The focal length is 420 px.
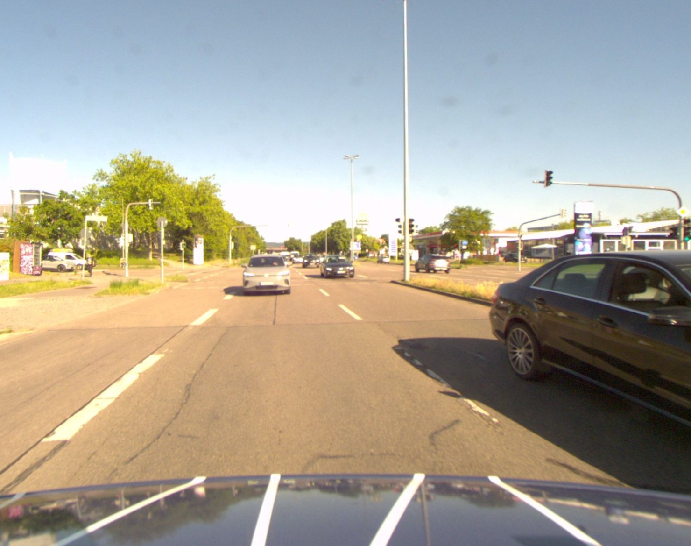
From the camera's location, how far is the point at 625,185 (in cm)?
2563

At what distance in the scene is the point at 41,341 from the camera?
8.05m

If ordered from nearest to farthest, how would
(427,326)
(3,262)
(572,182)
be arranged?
1. (427,326)
2. (3,262)
3. (572,182)

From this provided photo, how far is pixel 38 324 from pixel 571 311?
11330 millimetres

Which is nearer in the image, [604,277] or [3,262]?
[604,277]

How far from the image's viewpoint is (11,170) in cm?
5069

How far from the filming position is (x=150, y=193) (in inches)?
2047

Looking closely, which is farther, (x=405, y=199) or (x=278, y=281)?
(x=405, y=199)

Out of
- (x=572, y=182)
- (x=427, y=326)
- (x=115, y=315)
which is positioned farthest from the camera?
(x=572, y=182)

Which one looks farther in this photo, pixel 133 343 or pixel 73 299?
pixel 73 299

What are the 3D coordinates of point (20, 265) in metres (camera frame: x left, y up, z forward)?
(19.67, 0.44, 22.65)

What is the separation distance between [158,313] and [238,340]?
5.26 metres

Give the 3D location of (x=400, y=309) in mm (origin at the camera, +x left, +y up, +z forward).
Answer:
(-1374, -1025, 12523)

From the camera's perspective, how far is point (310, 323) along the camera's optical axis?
33.0ft

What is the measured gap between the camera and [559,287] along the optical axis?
220 inches

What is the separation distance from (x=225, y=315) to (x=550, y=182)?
20021 mm

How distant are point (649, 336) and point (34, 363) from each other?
311 inches

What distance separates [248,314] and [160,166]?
195ft

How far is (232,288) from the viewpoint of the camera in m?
20.8

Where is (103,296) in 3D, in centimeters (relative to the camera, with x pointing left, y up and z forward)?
(974, -96, 1557)

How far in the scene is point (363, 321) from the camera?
10408 mm

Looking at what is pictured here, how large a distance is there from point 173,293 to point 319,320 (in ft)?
35.3

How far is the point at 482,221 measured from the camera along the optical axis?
6692cm
